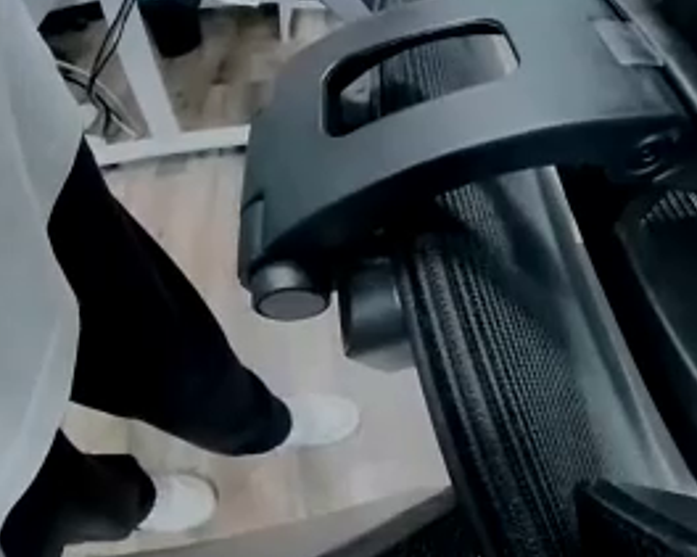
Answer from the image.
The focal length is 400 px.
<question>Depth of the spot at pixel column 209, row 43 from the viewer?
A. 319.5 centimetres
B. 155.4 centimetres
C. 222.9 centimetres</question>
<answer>B</answer>
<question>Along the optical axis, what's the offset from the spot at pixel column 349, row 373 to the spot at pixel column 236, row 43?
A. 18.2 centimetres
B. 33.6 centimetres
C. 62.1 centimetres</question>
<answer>C</answer>
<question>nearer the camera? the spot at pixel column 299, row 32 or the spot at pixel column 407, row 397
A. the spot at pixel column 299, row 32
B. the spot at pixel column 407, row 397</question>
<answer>B</answer>
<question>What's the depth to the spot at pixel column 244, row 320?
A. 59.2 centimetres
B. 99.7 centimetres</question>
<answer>B</answer>
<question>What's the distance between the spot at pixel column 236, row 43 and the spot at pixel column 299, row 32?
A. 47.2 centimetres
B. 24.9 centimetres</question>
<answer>B</answer>
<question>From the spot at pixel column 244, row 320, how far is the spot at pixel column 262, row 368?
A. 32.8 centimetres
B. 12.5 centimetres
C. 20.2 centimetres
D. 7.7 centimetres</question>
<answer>B</answer>
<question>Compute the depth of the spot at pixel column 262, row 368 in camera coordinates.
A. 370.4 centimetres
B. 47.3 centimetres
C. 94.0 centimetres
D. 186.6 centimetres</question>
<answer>C</answer>
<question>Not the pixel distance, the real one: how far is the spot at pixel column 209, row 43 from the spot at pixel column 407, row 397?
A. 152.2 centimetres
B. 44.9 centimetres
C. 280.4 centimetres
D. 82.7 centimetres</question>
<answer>A</answer>
